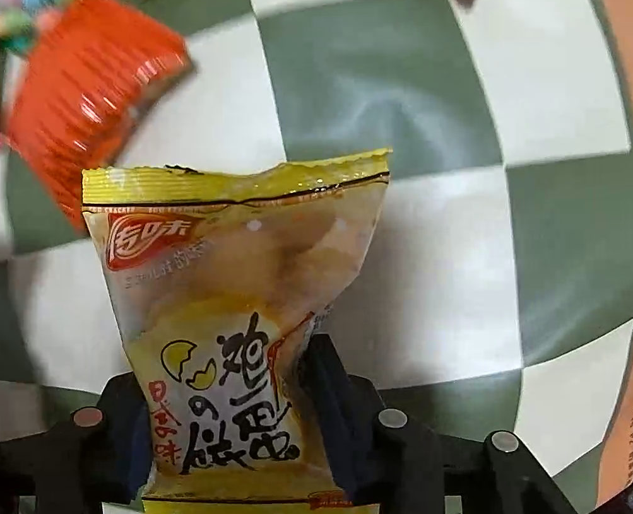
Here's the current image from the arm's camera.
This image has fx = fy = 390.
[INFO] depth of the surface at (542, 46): 134 mm
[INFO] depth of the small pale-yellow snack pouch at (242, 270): 88 mm
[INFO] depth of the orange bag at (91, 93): 127 mm
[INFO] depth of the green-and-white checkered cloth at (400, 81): 143 mm
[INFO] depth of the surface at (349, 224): 94 mm
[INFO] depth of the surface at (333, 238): 93 mm
